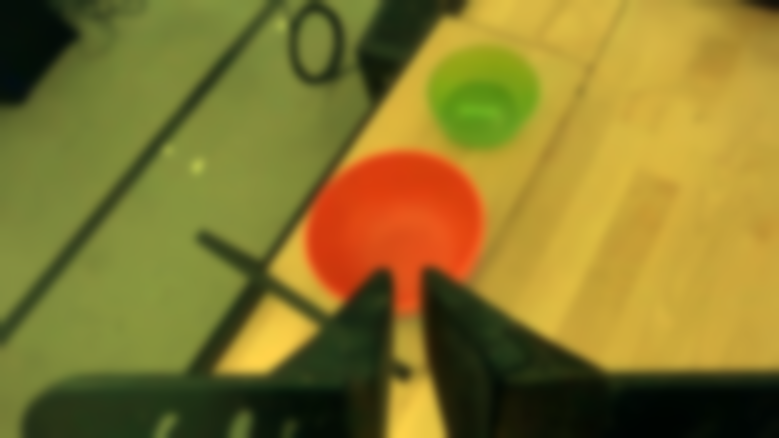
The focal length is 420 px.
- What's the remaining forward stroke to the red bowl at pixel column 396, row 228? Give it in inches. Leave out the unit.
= 10.6
